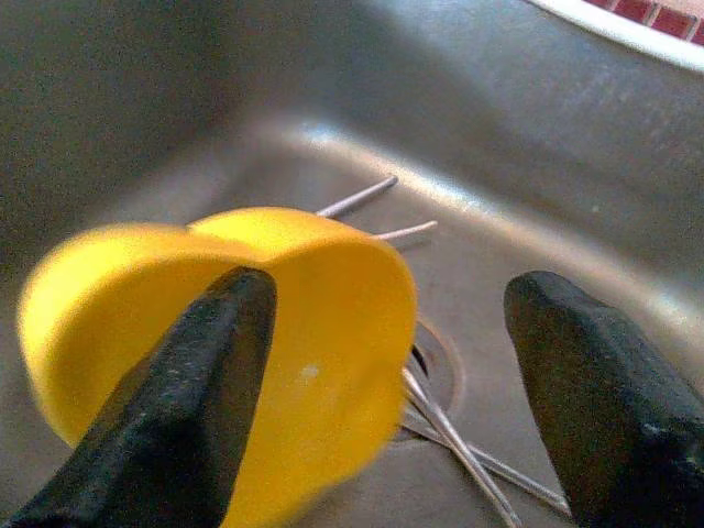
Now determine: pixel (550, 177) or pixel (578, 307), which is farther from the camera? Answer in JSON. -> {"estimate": "pixel (550, 177)"}
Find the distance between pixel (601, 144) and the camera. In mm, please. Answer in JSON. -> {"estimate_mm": 252}
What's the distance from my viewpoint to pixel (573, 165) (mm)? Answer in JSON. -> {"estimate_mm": 267}
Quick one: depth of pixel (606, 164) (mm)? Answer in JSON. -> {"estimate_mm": 257}
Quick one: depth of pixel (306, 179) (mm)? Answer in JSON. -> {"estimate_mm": 327}
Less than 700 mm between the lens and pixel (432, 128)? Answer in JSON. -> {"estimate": true}
